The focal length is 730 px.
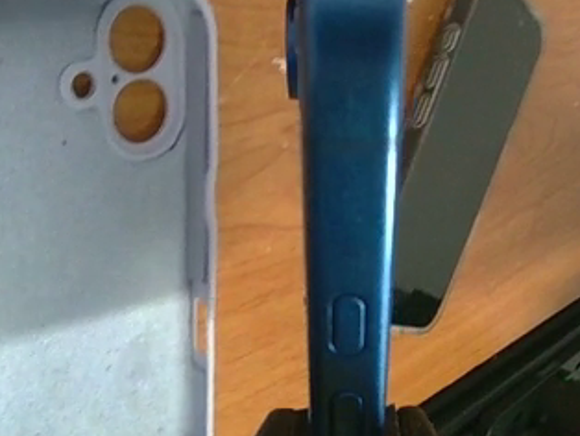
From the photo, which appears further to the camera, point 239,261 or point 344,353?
point 239,261

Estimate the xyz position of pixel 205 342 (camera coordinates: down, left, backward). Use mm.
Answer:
(37, 25, -221)

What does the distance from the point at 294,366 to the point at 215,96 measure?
122 mm

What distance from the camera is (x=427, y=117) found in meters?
0.27

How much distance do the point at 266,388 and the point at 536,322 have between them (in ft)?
0.90

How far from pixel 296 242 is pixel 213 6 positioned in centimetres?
9.0

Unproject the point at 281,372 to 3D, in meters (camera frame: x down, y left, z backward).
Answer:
(0.056, 0.003, -0.266)

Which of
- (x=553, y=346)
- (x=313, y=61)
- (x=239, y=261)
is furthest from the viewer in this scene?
(x=553, y=346)

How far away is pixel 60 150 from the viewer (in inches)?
6.66

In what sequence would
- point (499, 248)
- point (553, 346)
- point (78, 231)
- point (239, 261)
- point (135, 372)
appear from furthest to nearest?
1. point (553, 346)
2. point (499, 248)
3. point (239, 261)
4. point (135, 372)
5. point (78, 231)

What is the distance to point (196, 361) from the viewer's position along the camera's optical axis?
0.22m

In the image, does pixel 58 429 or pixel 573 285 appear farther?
pixel 573 285

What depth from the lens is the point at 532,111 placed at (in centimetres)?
36.6

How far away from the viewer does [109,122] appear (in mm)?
176

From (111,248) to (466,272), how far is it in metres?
0.22

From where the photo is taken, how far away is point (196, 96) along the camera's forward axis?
0.19 meters

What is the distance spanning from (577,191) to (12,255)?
38.4 centimetres

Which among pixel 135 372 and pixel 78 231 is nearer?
pixel 78 231

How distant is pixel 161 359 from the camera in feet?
0.69

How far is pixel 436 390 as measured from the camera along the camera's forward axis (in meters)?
0.38

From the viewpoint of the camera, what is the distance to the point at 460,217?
31.4cm

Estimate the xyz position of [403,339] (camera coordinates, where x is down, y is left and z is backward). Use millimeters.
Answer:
(56, -53, -333)

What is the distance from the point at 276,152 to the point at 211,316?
0.180 ft
